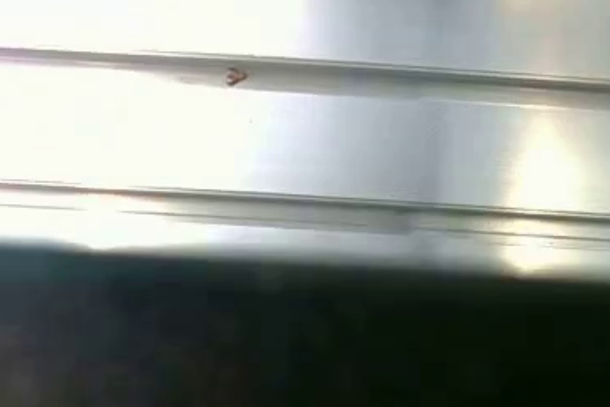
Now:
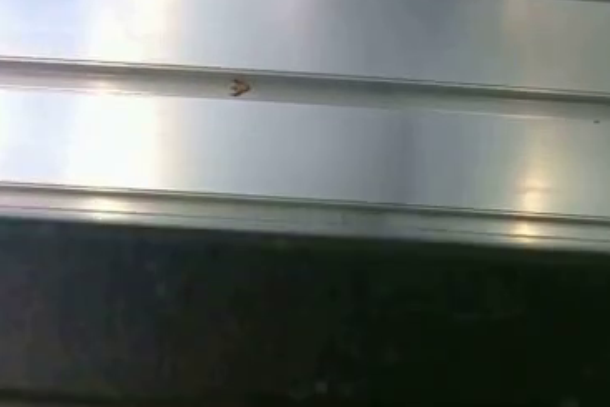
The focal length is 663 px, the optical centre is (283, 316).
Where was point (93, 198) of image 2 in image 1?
[92, 197]
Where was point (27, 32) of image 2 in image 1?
[16, 18]
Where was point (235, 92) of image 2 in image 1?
[231, 81]
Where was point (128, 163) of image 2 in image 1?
[122, 156]
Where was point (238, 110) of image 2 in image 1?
[238, 100]
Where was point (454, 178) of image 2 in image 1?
[467, 172]
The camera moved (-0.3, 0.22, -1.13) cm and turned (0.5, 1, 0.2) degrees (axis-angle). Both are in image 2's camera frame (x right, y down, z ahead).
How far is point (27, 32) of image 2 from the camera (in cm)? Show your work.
Same point in image 1: (16, 18)
Lens distortion: small
Corrected for the turn = (16, 18) rotated by (-0.5, -1, -0.2) degrees = (2, 24)
Parallax in x = 2 − 27 = -25 px
Pixels from centre = 2 − 283 = -281 px
Depth = (focal length × move right − pixels from centre × move ahead) ÷ parallax = (663 × (-0.3) − (-281) × (-1.13)) ÷ (-25) = (-198.9 − 317.53) ÷ (-25) = -516.43 ÷ (-25) = 20.7 cm
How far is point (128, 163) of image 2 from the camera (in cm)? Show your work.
Same point in image 1: (122, 156)
Lens distortion: small
Corrected for the turn = (122, 156) rotated by (-0.5, -1, -0.2) degrees = (109, 162)
Parallax in x = 109 − 128 = -19 px
Pixels from centre = 109 − 283 = -174 px
Depth = (focal length × move right − pixels from centre × move ahead) ÷ parallax = (663 × (-0.3) − (-174) × (-1.13)) ÷ (-19) = (-198.9 − 196.62) ÷ (-19) = -395.52 ÷ (-19) = 20.8 cm
